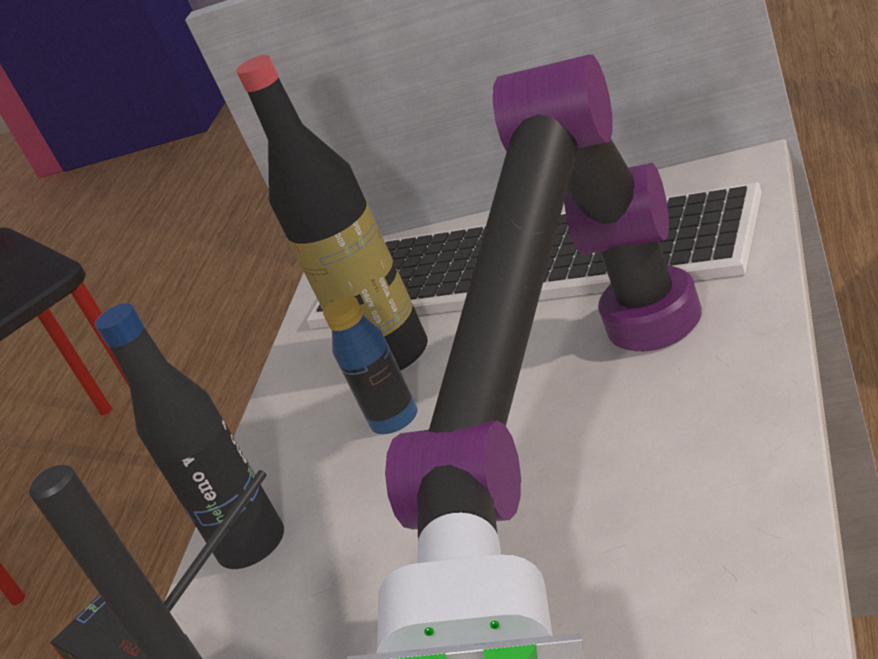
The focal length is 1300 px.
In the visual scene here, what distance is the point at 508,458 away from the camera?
2.687 ft

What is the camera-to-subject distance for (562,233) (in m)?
1.233

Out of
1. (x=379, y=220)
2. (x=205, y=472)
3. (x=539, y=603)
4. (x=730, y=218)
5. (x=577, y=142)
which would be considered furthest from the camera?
(x=379, y=220)

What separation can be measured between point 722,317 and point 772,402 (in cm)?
12.5

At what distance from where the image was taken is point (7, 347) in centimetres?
318.0

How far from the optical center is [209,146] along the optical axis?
12.489ft

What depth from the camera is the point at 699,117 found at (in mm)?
1261

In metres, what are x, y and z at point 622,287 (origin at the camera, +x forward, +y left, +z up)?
(1.049, -0.148, 0.034)

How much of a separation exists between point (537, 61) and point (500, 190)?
0.416 metres

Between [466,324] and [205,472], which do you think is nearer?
[466,324]

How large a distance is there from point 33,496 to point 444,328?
0.677 m

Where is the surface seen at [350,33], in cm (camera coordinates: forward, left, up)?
(126.4, 8.7, 28.9)

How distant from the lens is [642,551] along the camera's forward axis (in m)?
0.882

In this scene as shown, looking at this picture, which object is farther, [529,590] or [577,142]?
[577,142]

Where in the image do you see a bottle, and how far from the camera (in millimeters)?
(329, 217), 1086 millimeters

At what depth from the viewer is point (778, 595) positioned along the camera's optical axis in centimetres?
80.9

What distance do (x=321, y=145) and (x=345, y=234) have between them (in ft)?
0.253

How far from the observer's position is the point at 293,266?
117.33 inches
